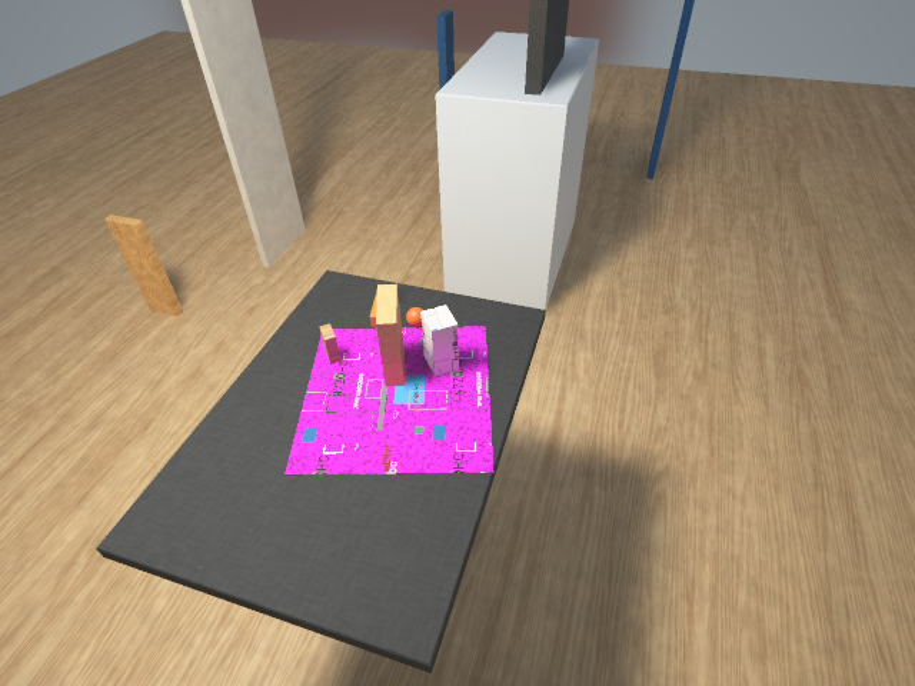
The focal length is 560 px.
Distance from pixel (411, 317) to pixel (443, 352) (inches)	5.7 inches
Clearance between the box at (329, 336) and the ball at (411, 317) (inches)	5.8 inches
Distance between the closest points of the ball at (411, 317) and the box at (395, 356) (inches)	1.8 inches
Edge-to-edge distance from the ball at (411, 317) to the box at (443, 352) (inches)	2.9 inches
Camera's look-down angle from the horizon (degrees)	43°
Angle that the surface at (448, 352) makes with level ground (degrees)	90°
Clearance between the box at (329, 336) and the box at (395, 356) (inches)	3.3 inches
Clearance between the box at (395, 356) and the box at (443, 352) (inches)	1.5 inches
